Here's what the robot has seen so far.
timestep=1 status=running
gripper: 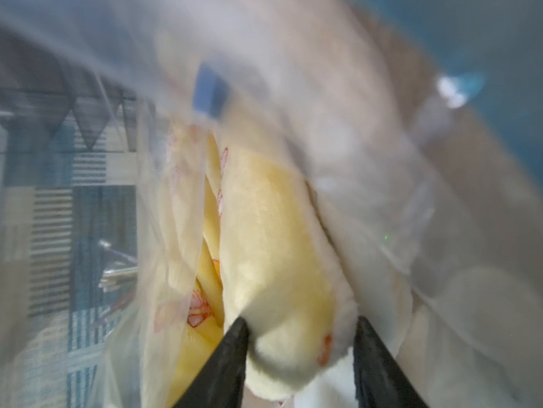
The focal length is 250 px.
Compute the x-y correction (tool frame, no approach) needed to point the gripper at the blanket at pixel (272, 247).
11 mm left and 31 mm up.
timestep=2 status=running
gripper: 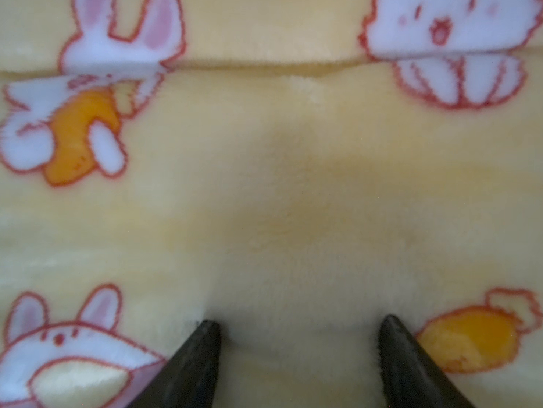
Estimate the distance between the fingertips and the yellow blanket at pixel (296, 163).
Something like 61 mm.
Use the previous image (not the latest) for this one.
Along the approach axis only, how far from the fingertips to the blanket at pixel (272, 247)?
9 mm along the approach axis.
